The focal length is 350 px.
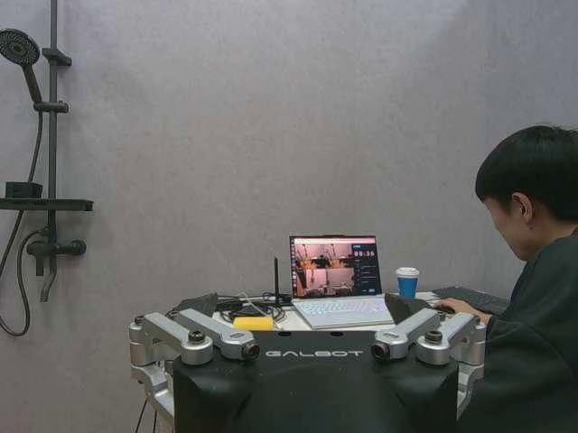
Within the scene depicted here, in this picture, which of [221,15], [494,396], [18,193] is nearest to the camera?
[494,396]

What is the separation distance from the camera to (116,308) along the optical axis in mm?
1389

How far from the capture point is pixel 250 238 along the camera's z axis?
1466 millimetres

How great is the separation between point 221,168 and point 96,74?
0.607 meters

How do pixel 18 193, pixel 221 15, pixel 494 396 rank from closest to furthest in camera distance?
pixel 494 396, pixel 18 193, pixel 221 15

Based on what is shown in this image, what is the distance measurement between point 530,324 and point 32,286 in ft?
5.128

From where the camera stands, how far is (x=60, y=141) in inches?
53.51

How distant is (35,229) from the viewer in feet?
4.391

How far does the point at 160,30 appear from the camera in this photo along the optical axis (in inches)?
55.55

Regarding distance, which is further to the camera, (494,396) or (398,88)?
(398,88)

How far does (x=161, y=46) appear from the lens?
4.632 feet

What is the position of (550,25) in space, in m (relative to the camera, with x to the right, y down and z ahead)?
(0.990, -0.716, 1.300)

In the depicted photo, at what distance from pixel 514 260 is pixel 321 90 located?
3.537 feet

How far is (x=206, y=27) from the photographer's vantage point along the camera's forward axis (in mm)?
1437

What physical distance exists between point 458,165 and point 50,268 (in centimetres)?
174.9

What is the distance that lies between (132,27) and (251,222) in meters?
0.912

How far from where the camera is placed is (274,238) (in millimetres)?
1480

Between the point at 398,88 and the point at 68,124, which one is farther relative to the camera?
the point at 398,88

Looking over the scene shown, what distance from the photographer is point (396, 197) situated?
1.559 meters

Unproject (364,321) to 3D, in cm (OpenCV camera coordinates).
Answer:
(24.5, 31.5, 107.0)

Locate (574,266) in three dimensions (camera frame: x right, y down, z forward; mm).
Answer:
(412, 69, 494)

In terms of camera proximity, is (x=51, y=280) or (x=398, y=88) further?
(x=398, y=88)

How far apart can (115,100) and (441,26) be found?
1.454 metres
